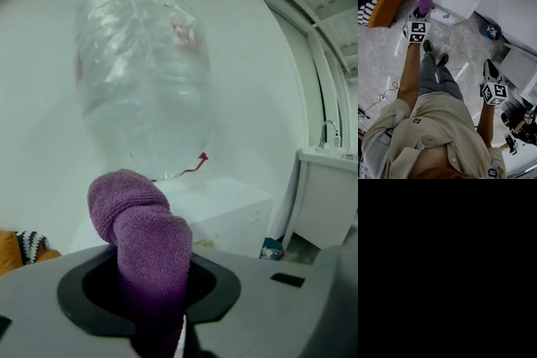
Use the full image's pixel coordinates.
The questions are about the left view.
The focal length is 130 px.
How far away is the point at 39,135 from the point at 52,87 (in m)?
0.21

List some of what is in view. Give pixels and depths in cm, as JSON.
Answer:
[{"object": "cloth", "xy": [141, 231], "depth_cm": 6.4}]

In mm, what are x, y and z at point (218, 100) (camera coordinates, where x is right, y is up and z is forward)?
(190, 344, 524)

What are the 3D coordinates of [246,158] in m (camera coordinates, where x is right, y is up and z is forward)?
(0.346, 0.099, 0.639)

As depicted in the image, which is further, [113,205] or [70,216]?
[70,216]

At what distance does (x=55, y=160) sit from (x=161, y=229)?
1.792 ft

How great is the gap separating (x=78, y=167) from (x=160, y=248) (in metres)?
0.49

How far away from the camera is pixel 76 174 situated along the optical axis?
0.39 m

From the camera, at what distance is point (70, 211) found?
1.311 feet

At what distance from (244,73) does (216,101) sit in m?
0.28

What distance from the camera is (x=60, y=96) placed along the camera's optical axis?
0.29m

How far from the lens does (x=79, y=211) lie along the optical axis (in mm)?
415

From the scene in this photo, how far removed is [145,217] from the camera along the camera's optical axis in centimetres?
6.7

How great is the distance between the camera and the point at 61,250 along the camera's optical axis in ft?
1.35

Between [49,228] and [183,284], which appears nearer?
[183,284]

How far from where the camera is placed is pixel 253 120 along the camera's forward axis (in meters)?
0.61

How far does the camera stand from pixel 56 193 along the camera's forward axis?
14.31 inches
